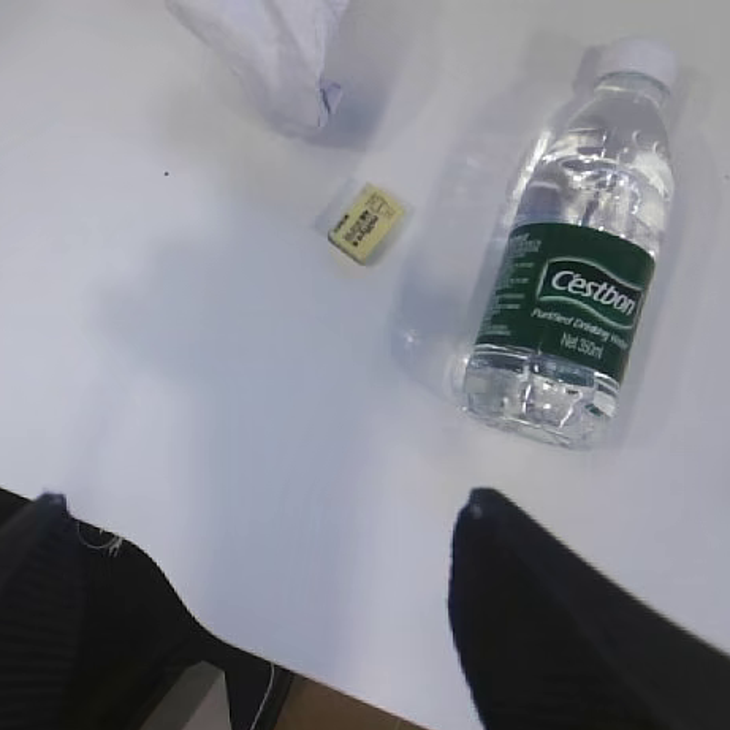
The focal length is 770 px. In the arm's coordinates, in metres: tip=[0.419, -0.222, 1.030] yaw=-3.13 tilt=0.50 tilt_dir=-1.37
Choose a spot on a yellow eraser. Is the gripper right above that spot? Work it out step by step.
Yellow eraser: at (368, 222)
Where the gripper would land: (304, 437)
Error right in the image ≈ 0.031 m
Error up in the image ≈ 0.100 m
Image right, in the arm's axes = (cos(yaw), sin(yaw)) = (cos(-3.13), sin(-3.13)) = (-1.000, -0.012)
Image up, in the arm's axes = (-sin(yaw), cos(yaw)) = (0.012, -1.000)
Move = error right * image right + error up * image up = 0.031 * (-1.000, -0.012) + 0.100 * (0.012, -1.000) = (-0.030, -0.100) m
New position = tip + move = (0.419, -0.222) + (-0.030, -0.100) = (0.389, -0.322) m
Length of the move = sqrt((-0.030)^2 + (-0.100)^2) = 0.104 m
Lined up (within 0.02 m)? 0.104 >= 0.02, so no
